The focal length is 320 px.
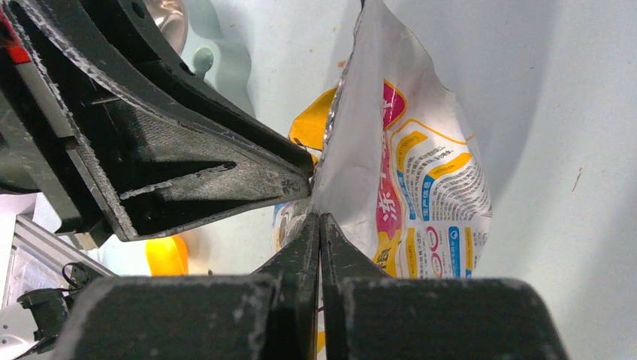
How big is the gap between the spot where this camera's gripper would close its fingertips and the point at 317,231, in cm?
3.2

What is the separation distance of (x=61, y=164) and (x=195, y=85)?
0.219 feet

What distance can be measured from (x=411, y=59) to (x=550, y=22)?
0.255 m

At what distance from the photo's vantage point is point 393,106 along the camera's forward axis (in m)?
0.176

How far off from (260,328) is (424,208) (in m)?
0.190

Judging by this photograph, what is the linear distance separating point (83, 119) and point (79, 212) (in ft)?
0.134

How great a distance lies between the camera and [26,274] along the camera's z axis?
0.684 meters

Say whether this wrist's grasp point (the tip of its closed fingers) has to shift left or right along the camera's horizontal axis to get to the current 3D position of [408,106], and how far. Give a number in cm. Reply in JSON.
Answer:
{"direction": "right", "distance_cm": 5.0}

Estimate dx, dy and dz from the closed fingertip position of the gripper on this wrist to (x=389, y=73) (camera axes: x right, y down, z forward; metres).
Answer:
(0.037, -0.074, 0.020)

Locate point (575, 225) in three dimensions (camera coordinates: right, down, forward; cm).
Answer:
(26.0, 4.6, 32.7)

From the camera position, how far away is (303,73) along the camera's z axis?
43.2 cm

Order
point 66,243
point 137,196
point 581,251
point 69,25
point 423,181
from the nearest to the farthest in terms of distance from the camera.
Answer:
point 69,25 → point 137,196 → point 423,181 → point 581,251 → point 66,243

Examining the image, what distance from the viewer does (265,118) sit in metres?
0.456

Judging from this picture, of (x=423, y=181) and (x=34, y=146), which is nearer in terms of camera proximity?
(x=34, y=146)

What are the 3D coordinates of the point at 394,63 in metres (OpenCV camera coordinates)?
(0.039, -0.062, 0.172)

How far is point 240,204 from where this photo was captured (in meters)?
0.143

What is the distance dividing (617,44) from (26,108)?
1.477ft

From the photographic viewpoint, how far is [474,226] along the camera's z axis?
25.0cm

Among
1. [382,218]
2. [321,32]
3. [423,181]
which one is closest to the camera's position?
[382,218]

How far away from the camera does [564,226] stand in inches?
13.02

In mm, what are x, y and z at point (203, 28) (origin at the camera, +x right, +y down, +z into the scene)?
(-166, -214, 450)

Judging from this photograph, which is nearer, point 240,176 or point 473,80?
point 240,176

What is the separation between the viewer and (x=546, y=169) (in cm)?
33.5

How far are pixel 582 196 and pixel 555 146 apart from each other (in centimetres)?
5.7

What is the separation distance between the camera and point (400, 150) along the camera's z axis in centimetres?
18.7

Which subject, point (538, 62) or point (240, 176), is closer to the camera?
point (240, 176)

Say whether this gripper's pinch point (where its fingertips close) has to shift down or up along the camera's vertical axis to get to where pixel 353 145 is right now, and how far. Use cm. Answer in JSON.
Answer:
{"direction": "up", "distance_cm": 3.4}
